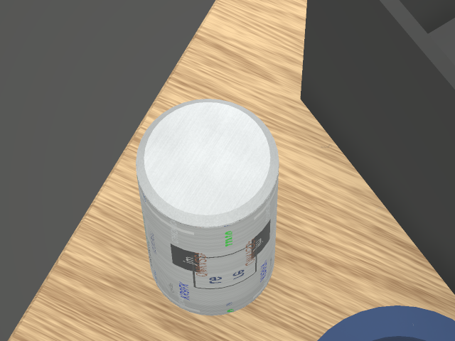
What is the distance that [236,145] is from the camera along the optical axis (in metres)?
0.70

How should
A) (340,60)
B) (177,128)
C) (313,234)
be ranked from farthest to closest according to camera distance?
(313,234), (340,60), (177,128)

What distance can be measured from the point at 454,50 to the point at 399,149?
126 mm

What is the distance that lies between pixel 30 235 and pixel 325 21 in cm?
94.5

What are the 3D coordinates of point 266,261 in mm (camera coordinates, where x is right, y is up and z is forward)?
(20, -46, 761)

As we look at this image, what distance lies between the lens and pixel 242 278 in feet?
2.46

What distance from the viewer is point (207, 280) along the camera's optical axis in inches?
29.20

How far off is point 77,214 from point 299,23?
2.703 ft

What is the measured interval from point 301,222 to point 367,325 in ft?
0.26

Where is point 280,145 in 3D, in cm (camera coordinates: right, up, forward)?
(2.9, 1.4, 83.3)

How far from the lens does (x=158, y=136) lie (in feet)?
2.29

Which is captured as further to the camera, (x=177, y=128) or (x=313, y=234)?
(x=313, y=234)

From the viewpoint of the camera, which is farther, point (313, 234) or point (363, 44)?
point (313, 234)

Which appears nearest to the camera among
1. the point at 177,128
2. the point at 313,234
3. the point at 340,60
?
the point at 177,128

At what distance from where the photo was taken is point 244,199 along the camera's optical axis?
0.68 meters

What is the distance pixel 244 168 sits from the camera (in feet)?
2.27

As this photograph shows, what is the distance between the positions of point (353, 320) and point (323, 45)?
0.14 m

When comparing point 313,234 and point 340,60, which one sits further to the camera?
point 313,234

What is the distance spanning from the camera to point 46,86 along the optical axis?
1725 mm

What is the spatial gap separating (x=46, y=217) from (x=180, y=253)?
3.122 feet

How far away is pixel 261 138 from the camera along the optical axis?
69.8 centimetres

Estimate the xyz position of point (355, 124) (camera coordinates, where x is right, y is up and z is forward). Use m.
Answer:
(0.067, 0.024, 0.789)

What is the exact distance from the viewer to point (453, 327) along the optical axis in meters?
0.76
